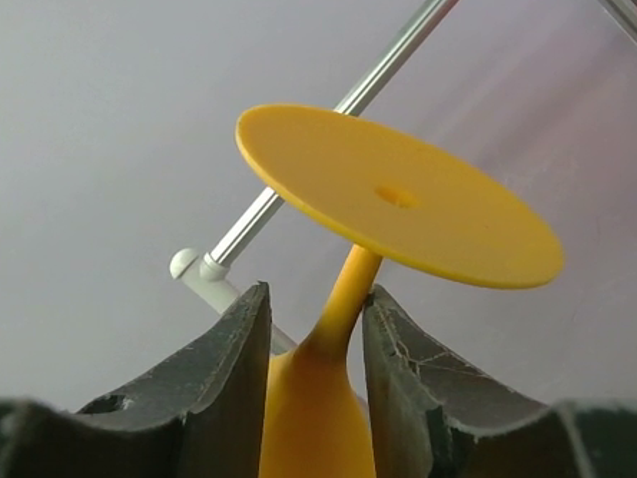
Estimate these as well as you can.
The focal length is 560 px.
How much more depth does the point at (355, 441) have than the point at (465, 246) (cm)? Leave out the unit. 4.0
How much more depth does the point at (604, 319) have than the point at (342, 339) (cm)? Leave out the unit. 57.6
Along the viewing direction, how far away is the point at (493, 100) (cm)? Leave out the unit. 67.3
Looking at this photo, what's the depth of the point at (133, 345) (cm)? Leave out the unit. 66.3
In this image, is the point at (135, 140) over 40cm away from the camera? yes
Distance between the point at (465, 246) and the point at (342, 339) please
Use cm. Leave out the unit. 4.8
Taking depth into account, what's the distance between the point at (604, 319) and the point at (133, 345) (cm)? Leave out the unit. 59.0
distance from the point at (493, 100) to the point at (355, 441) (cm)? Leave out the unit. 61.0
